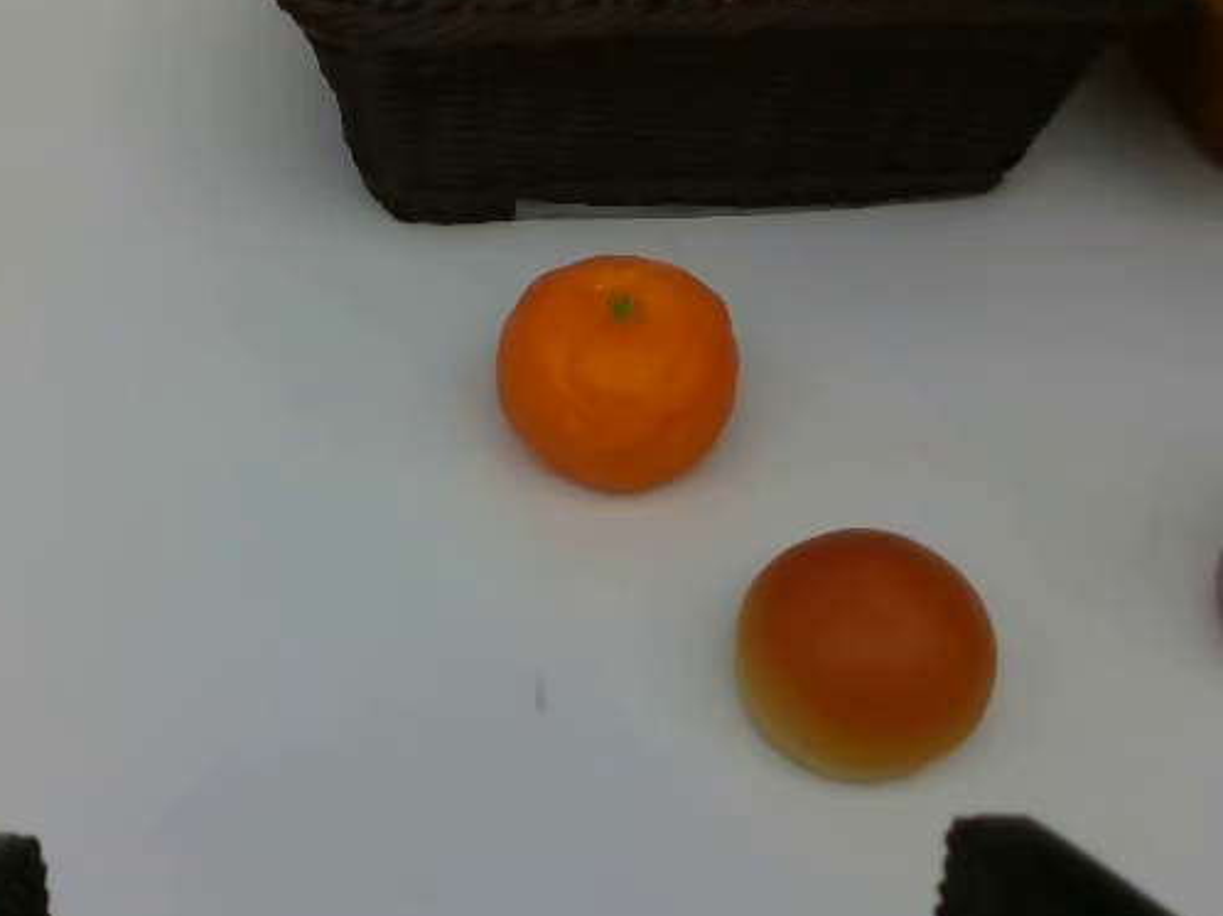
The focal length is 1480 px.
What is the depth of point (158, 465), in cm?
43.8
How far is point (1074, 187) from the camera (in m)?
0.52
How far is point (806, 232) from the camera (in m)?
0.50
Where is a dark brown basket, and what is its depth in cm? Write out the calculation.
Position in the image: (516, 57)
Edge pixels: (320, 66), (1086, 66)
Span in the image = 1086 - 320 = 766 px
Physical span: about 23.2 cm
Depth = focal length * physical span / span in the image = 1480 * 23.2 / 766 = 44.8 cm
